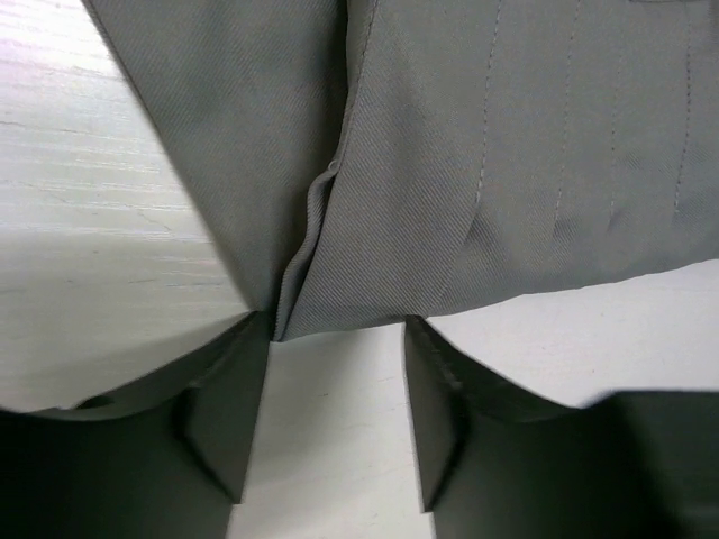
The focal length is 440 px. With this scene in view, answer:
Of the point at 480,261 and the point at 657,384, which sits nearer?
the point at 480,261

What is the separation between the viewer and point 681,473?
30 mm

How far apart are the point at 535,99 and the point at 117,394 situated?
0.553ft

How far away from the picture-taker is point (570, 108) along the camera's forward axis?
0.18 m

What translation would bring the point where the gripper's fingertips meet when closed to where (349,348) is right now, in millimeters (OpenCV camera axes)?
(5, 12, 22)

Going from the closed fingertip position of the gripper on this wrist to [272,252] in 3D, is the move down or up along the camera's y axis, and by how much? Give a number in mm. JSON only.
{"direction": "up", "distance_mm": 24}

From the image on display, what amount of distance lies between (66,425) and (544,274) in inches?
6.99

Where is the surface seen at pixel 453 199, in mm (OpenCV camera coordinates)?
(33, -24, 143)

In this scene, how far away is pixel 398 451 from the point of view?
0.20 meters

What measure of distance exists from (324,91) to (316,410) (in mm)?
115

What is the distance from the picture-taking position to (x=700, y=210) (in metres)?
0.23

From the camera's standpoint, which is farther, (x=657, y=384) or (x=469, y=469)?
(x=657, y=384)

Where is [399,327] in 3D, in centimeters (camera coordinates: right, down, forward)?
(2.0, 2.2, 18.0)

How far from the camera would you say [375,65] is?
0.414 ft

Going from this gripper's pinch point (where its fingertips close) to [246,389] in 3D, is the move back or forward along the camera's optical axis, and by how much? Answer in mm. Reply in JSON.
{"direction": "back", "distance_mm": 33}

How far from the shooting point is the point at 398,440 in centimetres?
19.6

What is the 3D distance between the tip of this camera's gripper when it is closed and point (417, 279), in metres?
0.03

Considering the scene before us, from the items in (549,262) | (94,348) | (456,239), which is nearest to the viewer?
(94,348)

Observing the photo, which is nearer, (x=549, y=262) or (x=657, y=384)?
(x=549, y=262)

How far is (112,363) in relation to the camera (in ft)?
0.43

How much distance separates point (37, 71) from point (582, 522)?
0.14 meters

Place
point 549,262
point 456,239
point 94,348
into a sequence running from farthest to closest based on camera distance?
point 549,262 > point 456,239 > point 94,348

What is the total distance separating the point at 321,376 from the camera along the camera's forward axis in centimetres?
16.8

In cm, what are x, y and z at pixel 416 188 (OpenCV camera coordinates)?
(2.1, -2.7, 14.0)

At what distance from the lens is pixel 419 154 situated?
0.451 feet

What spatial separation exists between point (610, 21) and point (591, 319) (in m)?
0.15

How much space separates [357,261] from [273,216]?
3.0 centimetres
